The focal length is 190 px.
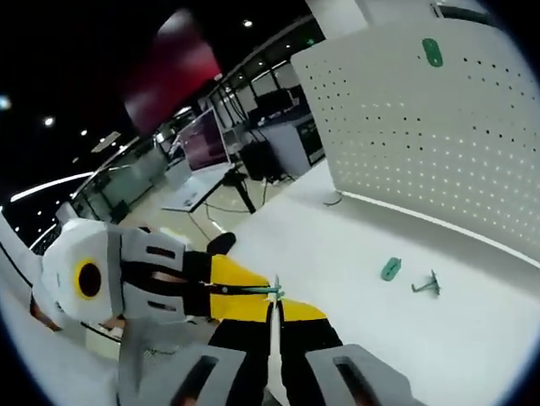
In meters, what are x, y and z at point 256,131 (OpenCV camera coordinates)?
(-0.197, -1.049, 2.594)

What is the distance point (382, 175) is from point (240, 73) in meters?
5.585

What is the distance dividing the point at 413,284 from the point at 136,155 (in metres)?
6.616

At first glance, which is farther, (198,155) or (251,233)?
(198,155)

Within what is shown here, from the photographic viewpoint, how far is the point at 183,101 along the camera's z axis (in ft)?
1.764

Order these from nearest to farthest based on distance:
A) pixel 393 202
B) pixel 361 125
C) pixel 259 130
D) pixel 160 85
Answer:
pixel 361 125, pixel 393 202, pixel 160 85, pixel 259 130

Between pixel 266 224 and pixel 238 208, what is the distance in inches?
78.02

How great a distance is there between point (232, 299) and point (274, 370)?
187mm

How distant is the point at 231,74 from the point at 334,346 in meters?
6.159

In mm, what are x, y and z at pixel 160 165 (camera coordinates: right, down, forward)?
(-3494, -1230, 5211)

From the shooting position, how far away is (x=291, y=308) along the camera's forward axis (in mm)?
90

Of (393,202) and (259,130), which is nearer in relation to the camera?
(393,202)

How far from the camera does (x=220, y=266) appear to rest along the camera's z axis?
13.0 cm

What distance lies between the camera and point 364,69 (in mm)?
230

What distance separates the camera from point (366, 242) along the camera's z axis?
0.329 metres

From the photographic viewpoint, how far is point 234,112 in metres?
5.485

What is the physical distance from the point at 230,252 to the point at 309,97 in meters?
0.429

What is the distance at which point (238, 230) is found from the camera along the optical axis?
0.546m

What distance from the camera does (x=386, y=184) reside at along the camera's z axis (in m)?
0.347

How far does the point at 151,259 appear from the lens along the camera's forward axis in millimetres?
121

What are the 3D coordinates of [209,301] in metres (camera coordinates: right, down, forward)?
(-0.047, 0.074, 0.124)

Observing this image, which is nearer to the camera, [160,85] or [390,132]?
[390,132]

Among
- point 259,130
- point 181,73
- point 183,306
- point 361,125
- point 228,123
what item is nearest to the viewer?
point 183,306
